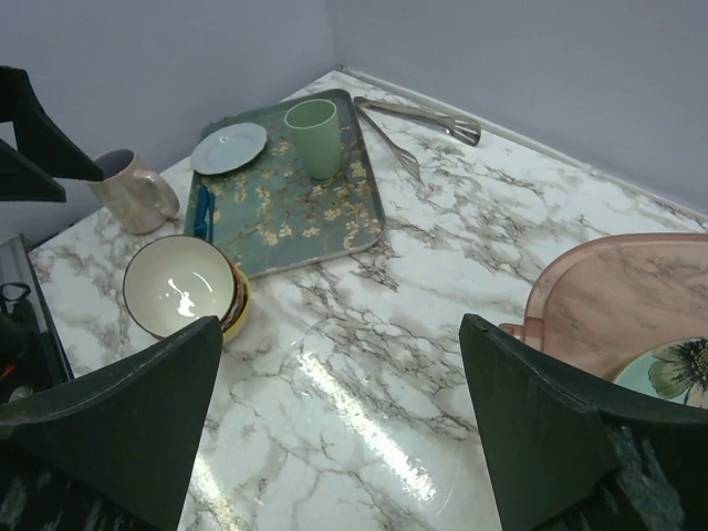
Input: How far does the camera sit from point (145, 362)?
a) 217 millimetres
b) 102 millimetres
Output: b) 102 millimetres
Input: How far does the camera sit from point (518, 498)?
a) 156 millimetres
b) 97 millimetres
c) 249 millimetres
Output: b) 97 millimetres
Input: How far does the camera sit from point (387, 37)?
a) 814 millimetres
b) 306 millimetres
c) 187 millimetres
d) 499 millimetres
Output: a) 814 millimetres
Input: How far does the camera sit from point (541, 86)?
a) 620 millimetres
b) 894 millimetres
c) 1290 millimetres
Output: a) 620 millimetres
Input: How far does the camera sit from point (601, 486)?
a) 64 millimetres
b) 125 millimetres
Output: a) 64 millimetres
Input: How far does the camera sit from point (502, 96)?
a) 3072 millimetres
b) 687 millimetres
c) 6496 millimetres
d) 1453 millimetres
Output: b) 687 millimetres
